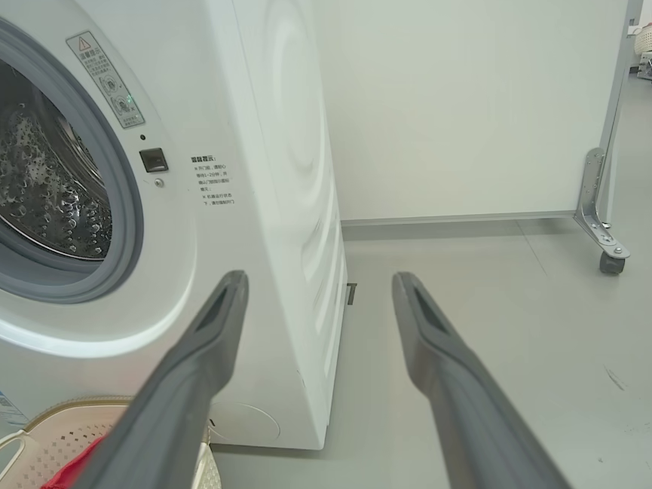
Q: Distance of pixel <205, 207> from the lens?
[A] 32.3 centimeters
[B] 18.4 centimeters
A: A
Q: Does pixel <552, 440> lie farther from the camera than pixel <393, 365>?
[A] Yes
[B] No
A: B
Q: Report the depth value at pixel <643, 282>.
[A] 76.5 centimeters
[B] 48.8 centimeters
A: A
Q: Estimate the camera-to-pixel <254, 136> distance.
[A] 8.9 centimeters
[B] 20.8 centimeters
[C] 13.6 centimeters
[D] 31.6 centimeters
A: D
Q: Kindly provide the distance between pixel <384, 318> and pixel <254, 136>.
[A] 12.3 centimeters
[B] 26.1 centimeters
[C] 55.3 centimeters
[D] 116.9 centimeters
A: C
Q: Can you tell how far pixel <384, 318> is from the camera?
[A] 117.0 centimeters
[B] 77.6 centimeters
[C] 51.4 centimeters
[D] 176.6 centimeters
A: B
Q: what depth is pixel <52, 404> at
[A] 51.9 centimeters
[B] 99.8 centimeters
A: A
